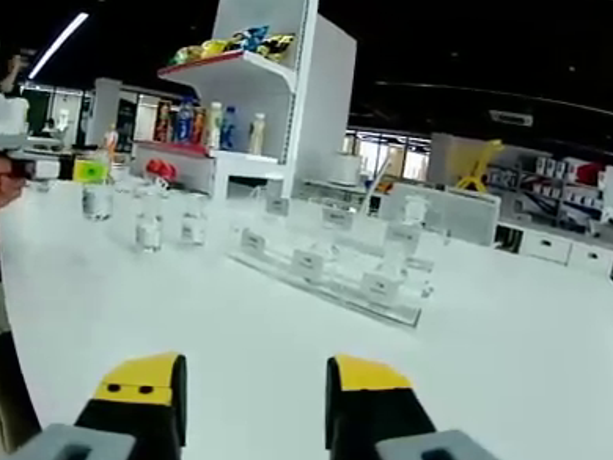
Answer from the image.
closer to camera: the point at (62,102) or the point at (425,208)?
the point at (425,208)
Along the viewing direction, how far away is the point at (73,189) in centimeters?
82.6 cm
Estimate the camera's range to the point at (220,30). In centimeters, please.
155.2 cm
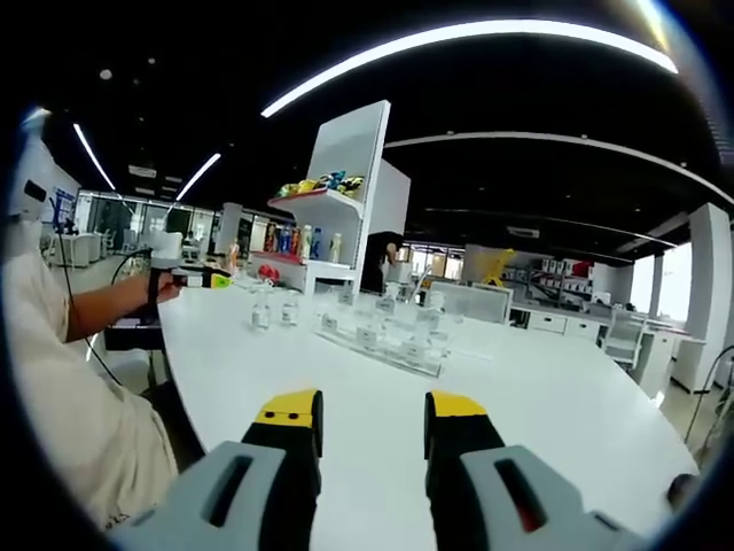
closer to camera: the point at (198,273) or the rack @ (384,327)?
the point at (198,273)
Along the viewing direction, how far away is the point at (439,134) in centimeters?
268.0 cm
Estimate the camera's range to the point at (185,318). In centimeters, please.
45.0 cm
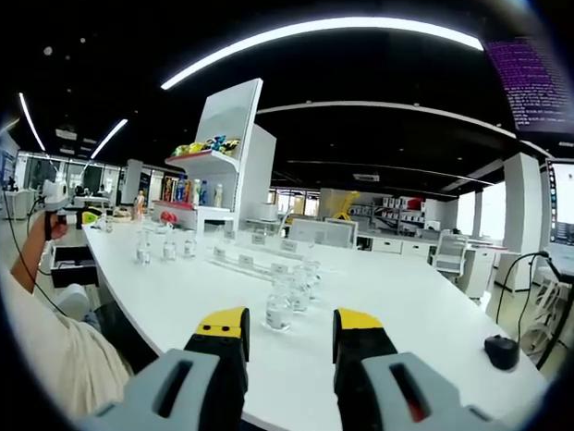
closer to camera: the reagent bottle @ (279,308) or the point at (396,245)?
the reagent bottle @ (279,308)
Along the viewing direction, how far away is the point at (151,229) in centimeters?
93.3 cm
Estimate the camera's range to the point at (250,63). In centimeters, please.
211.6 cm
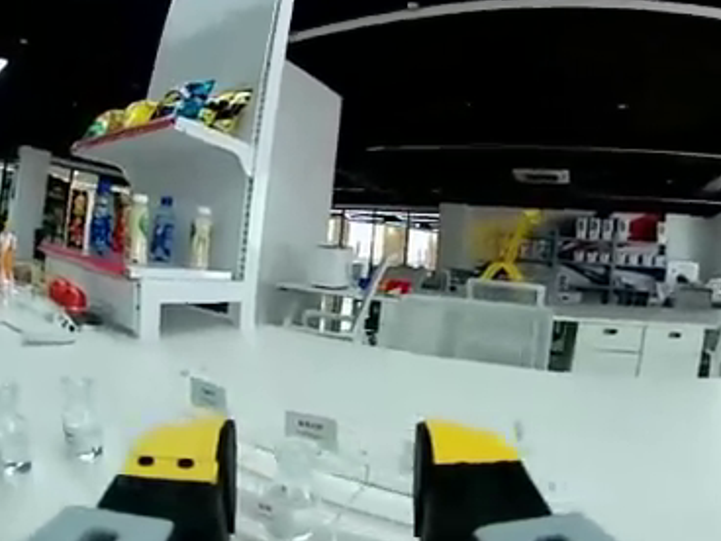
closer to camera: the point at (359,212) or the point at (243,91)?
the point at (243,91)
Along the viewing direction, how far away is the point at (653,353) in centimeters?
182.4 cm
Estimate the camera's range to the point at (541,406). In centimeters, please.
68.8 cm
